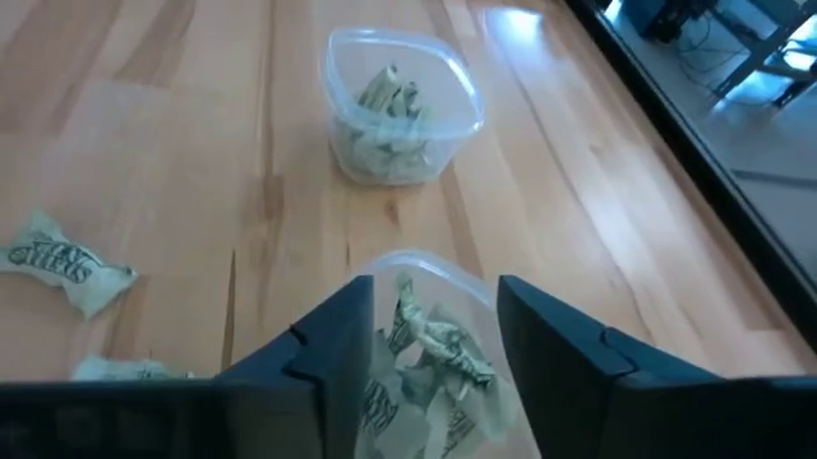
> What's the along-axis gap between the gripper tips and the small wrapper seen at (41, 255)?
5.4 cm
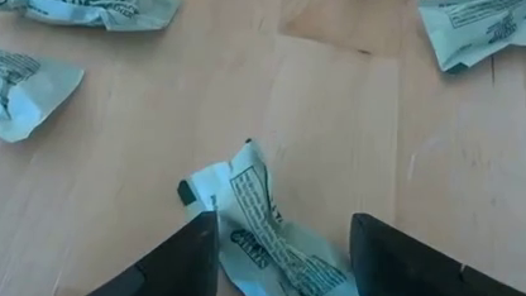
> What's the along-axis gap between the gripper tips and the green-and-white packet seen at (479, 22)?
5.2 cm
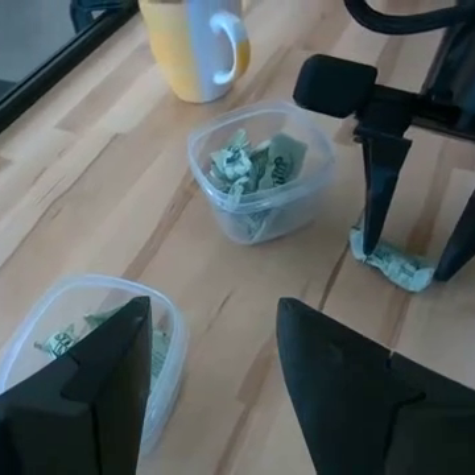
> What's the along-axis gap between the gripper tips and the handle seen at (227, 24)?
27.1 cm
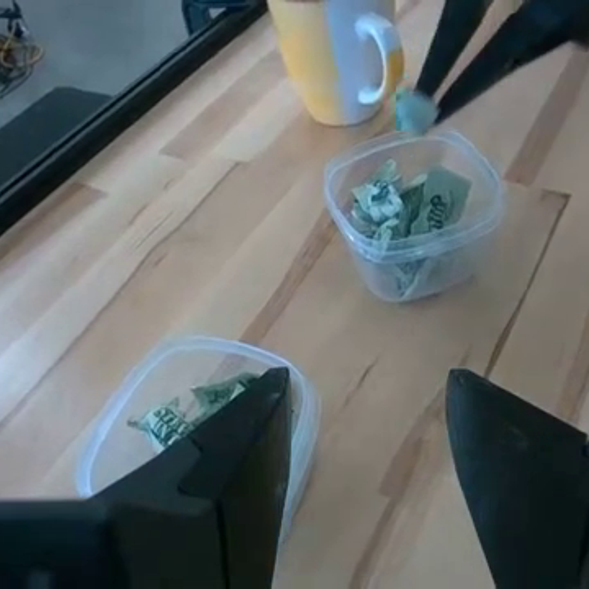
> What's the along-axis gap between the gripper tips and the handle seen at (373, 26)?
27.3 cm
